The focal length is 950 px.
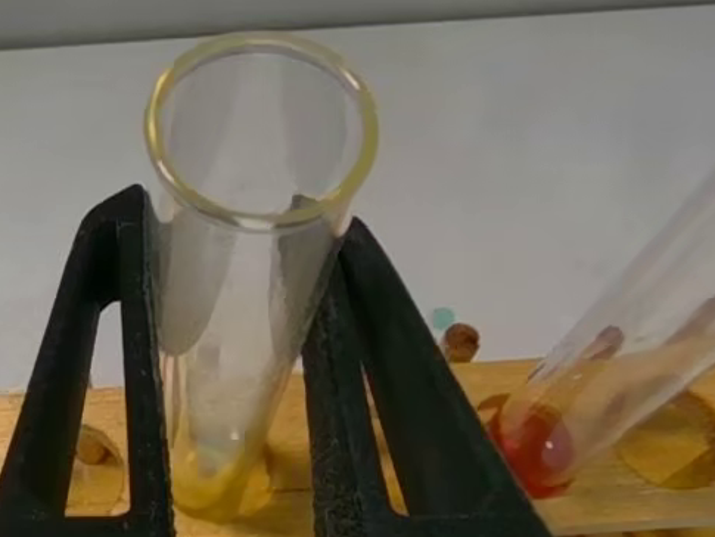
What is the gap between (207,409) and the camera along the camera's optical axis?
0.131 m

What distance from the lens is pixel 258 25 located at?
1.225 ft

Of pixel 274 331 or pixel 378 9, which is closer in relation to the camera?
pixel 274 331

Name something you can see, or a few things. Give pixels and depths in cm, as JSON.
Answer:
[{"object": "red-orange tube", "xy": [698, 323], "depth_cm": 14.8}]

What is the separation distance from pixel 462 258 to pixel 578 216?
0.045m

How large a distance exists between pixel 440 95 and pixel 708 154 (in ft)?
0.307

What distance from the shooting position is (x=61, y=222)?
1.031ft

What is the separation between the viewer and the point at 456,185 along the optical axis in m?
0.345

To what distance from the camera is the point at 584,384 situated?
17.4 cm

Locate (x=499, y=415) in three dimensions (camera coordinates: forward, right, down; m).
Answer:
(0.204, 0.027, 0.030)

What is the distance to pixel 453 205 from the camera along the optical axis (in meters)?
0.340

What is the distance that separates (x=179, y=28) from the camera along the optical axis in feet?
1.195

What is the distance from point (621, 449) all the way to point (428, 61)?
0.204 metres

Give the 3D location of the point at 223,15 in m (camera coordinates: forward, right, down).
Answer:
(0.365, -0.052, -0.098)

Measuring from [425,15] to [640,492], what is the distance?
0.774ft

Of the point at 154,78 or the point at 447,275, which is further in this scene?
the point at 154,78

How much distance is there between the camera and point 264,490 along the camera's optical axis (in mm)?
188
